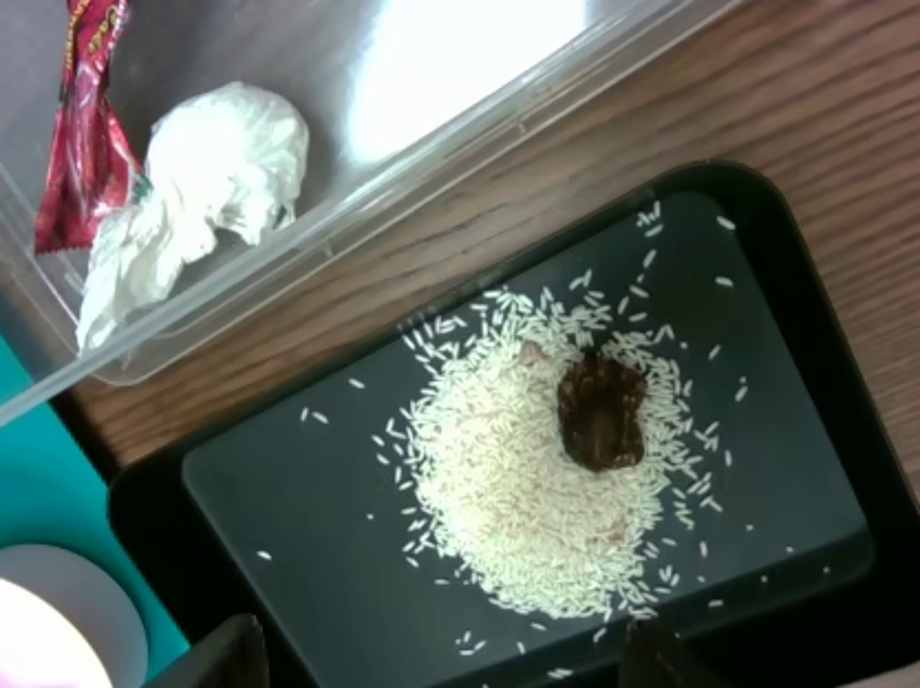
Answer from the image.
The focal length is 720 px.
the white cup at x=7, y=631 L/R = left
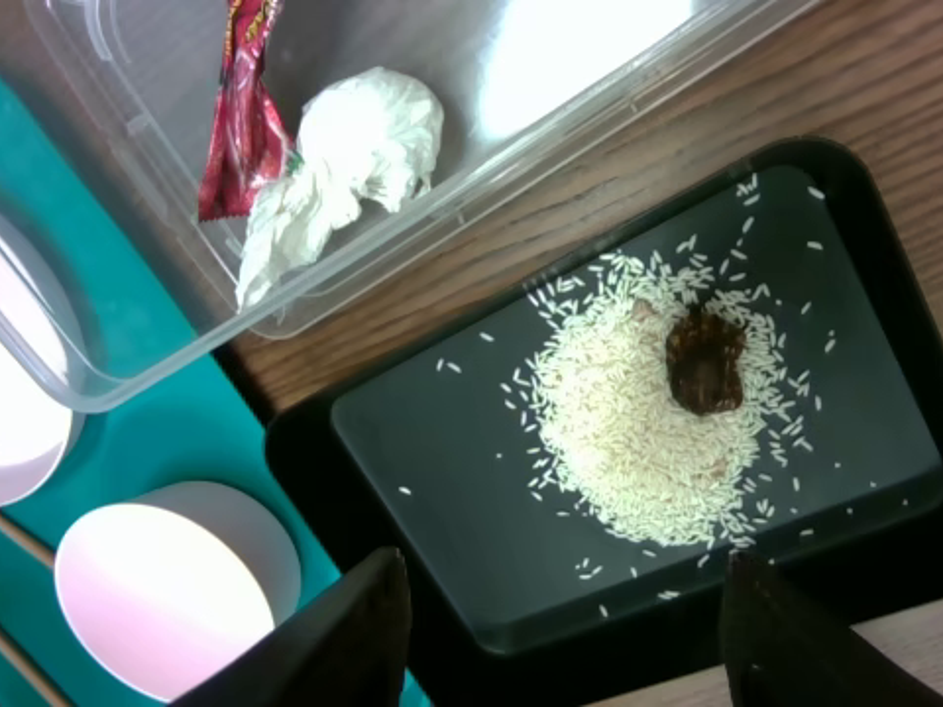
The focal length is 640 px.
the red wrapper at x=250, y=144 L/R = left
